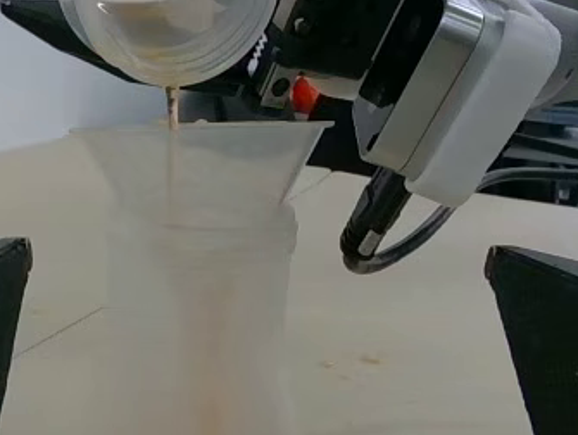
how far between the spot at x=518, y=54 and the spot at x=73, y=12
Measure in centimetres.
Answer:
10.3 cm
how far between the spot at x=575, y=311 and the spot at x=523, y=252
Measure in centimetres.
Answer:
1.9 cm
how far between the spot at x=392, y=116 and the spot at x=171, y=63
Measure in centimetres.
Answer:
5.6 cm
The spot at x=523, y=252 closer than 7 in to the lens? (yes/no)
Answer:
yes
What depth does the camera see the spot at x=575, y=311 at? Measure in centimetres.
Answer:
8.5 cm
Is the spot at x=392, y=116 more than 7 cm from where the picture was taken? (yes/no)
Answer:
yes
